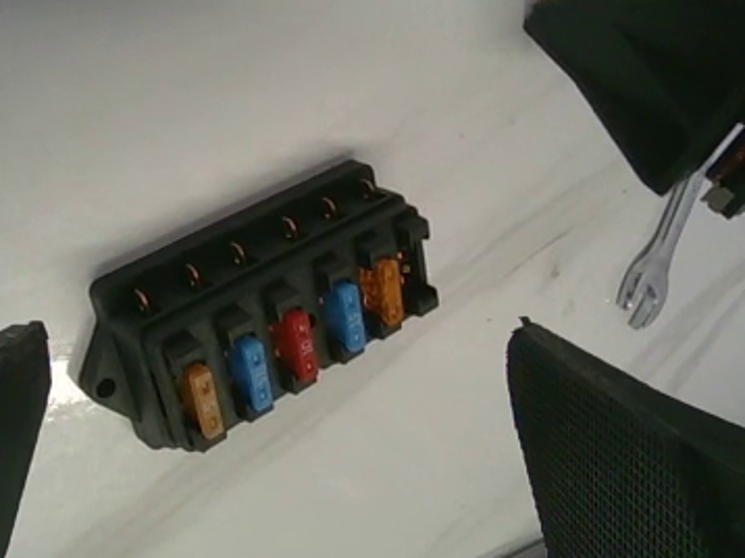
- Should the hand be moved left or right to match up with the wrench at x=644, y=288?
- right
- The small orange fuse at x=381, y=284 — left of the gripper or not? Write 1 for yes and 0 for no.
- 0
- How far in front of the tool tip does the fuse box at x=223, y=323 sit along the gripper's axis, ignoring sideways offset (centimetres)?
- around 3.0 cm
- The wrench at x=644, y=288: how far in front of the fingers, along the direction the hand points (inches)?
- around 5.6 in
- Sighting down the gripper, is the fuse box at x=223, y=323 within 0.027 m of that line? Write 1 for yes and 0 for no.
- 0
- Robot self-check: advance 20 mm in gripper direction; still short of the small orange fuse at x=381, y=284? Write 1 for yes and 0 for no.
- 1
